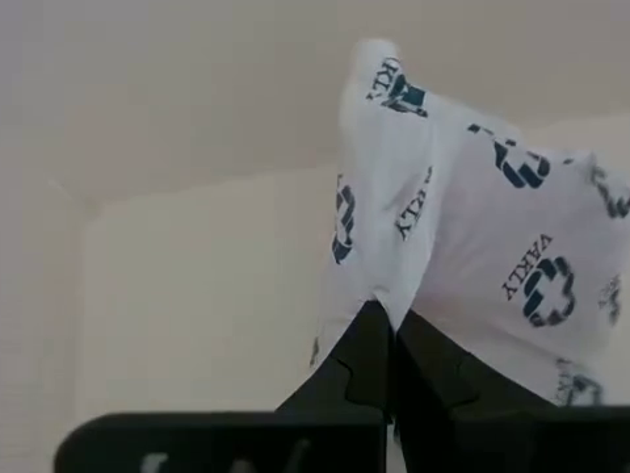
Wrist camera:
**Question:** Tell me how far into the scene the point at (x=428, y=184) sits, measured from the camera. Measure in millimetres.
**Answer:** 108 mm

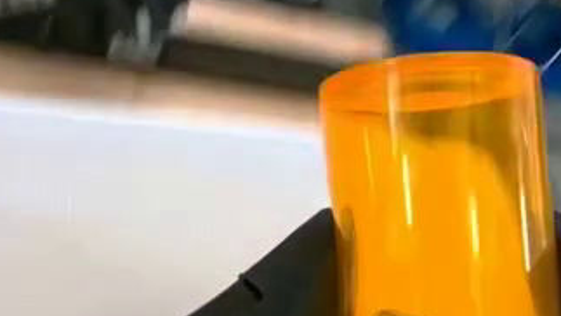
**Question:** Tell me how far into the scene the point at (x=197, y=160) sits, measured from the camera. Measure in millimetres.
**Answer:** 302 mm

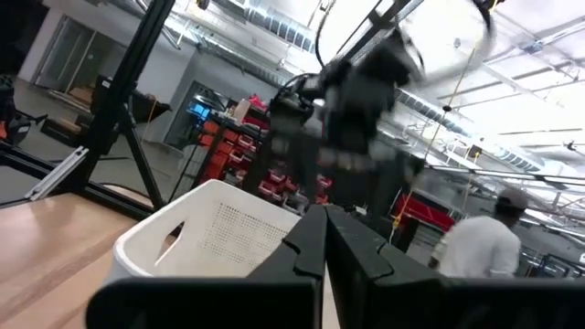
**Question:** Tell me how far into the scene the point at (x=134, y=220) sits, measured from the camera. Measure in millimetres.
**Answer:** 689 mm

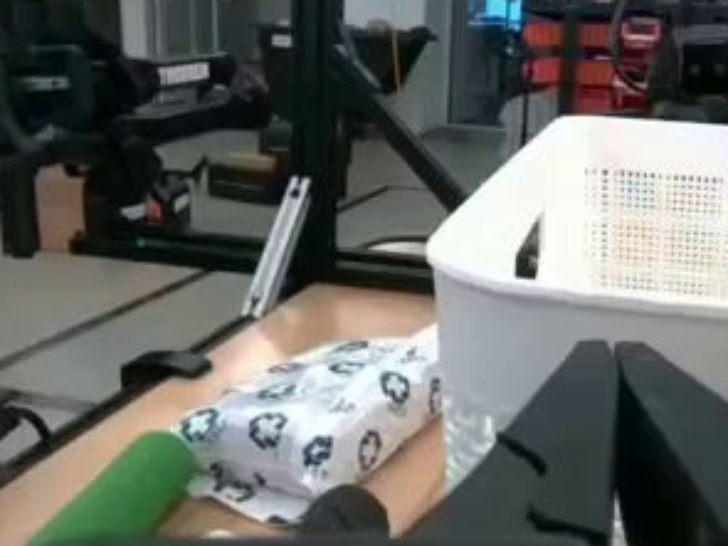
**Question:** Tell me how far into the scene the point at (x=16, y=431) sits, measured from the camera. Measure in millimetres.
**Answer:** 564 mm

